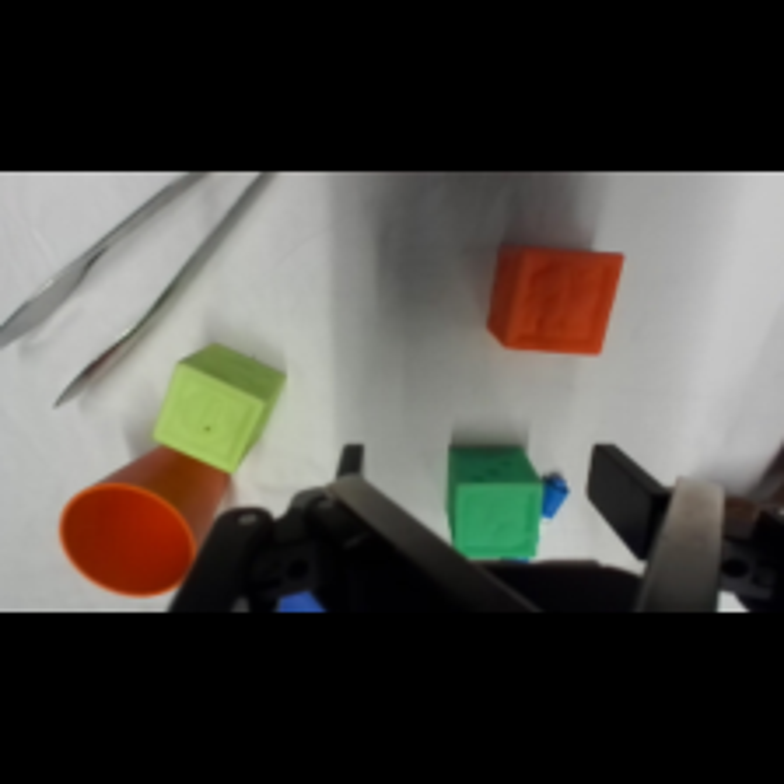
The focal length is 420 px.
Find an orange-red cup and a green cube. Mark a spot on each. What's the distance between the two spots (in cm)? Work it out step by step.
Orange-red cup: pixel (141, 533), depth ≈ 28.8 cm
Green cube: pixel (218, 404), depth ≈ 25.1 cm
Offset in the image plane ≈ 11.2 cm
Depth offset = 28.8 − 25.1 = 3.7 cm
Distance = √(offset in the image plane² + depth offset²) = √(11.2² + 3.7²) = 11.8 cm
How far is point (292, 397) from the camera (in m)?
0.298
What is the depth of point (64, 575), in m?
0.349
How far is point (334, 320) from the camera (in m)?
0.281
